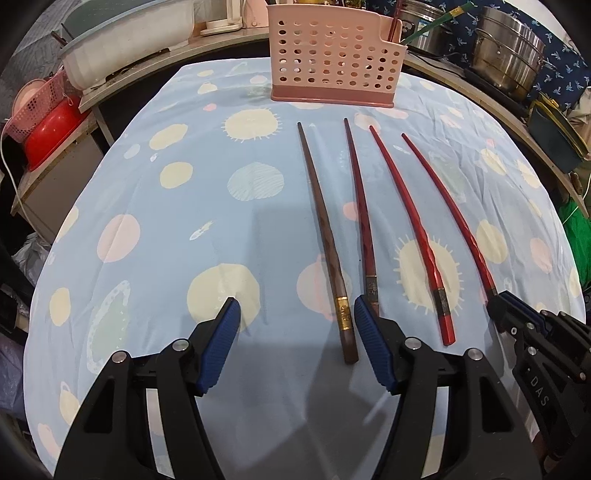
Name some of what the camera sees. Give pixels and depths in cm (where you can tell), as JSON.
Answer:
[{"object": "pink perforated utensil holder", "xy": [332, 55], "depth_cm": 21.7}, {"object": "white tub", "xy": [125, 40]}, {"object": "dark red chopstick", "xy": [363, 221], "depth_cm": 16.4}, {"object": "brown chopstick", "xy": [325, 236], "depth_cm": 15.9}]

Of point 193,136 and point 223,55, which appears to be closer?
point 193,136

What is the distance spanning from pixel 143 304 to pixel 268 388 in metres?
0.098

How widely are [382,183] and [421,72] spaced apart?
1.949 feet

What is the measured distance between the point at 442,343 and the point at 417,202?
0.393 ft

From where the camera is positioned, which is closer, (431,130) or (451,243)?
(451,243)

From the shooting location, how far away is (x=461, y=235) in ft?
0.537

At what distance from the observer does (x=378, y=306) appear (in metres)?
0.130

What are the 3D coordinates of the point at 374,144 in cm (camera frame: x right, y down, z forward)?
(8.4, -10.3, 22.1)

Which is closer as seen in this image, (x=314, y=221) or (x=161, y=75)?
(x=314, y=221)

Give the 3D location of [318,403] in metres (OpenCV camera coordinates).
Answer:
(0.012, 0.090, 0.101)

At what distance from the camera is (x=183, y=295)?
0.131 m

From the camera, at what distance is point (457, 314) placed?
128mm

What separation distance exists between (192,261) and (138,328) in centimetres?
6.1

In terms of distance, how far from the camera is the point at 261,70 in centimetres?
33.8

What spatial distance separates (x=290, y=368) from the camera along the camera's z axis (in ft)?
0.367

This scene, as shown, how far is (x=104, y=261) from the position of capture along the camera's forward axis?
0.137m

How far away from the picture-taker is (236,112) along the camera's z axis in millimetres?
252
